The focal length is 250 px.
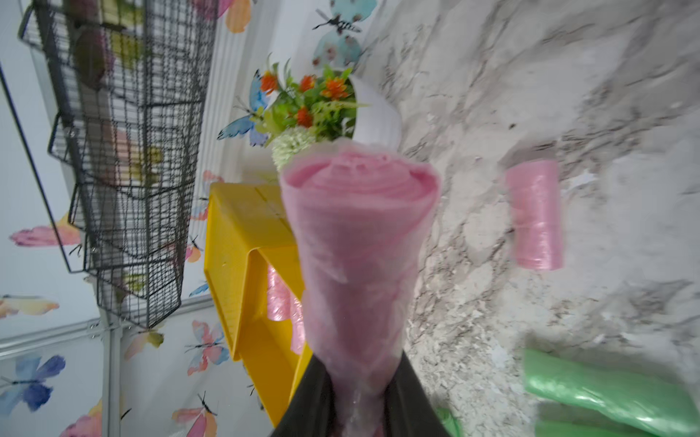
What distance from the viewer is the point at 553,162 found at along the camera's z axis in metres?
0.24

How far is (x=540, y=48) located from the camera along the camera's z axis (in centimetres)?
25.9

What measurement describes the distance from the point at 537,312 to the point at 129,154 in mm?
600

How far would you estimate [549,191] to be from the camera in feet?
0.78

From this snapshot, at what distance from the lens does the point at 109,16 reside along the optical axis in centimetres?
28.2

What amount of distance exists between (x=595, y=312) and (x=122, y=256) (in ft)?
2.47

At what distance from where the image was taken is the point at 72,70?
281 mm

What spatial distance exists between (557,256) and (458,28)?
0.939 feet

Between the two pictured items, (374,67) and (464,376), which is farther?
(374,67)

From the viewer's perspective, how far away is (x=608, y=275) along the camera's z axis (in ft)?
0.75

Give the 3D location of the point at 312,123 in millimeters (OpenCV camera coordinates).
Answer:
(-49, -110, 308)

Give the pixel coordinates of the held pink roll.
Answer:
(359, 235)

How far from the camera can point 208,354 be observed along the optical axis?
74.3 cm

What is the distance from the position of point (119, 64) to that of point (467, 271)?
519 mm

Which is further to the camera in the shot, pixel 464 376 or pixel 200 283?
pixel 200 283

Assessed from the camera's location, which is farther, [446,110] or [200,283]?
[200,283]

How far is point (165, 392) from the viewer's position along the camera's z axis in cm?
64.9

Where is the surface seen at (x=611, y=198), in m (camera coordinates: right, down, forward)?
(0.240, -0.016, 0.225)
